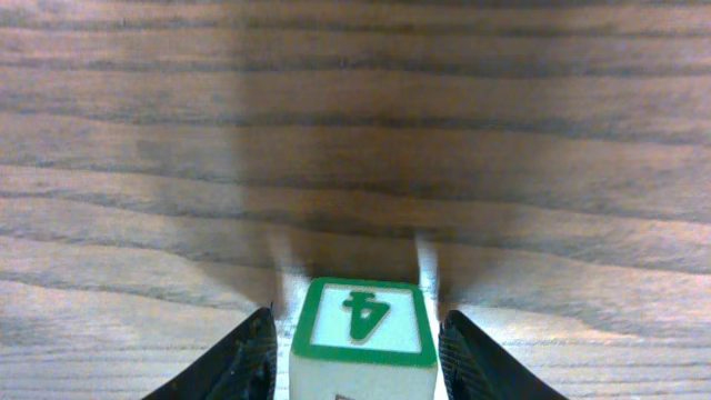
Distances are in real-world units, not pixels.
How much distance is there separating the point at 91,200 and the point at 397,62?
0.086 meters

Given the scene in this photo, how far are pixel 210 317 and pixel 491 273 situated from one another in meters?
0.080

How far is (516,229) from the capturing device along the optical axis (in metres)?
0.092

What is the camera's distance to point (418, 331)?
0.259 feet

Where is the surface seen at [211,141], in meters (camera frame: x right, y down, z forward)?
(-0.036, -0.014, 0.088)

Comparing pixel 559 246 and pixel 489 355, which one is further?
pixel 559 246

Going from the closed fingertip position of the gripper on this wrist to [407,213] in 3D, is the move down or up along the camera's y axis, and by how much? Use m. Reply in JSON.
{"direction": "up", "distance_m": 0.030}

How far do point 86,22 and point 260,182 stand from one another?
5.2cm

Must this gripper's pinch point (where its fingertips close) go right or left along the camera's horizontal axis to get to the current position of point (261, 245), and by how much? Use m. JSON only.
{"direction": "left", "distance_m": 0.025}

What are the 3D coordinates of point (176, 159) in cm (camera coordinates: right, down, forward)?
(-4.6, -1.0, 9.0)

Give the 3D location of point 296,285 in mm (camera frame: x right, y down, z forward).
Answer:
(-17, 23, 100)

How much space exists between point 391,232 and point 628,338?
0.075 meters

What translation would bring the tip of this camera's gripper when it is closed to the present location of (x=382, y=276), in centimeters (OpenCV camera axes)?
(0.7, -1.3, 0.3)

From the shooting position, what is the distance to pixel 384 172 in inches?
3.51

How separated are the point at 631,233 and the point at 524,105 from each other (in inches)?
1.77

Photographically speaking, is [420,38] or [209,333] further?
[209,333]

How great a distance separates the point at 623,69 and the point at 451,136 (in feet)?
0.132

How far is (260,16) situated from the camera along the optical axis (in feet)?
0.259

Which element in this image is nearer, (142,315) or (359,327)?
(359,327)

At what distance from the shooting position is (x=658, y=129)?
0.274ft

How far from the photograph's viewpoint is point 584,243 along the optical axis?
0.093 m

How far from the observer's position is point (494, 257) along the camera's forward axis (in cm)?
9.5

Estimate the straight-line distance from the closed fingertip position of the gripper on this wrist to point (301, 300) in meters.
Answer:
0.017

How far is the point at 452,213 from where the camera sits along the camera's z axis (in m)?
0.092

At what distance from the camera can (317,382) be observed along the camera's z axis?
0.073 metres
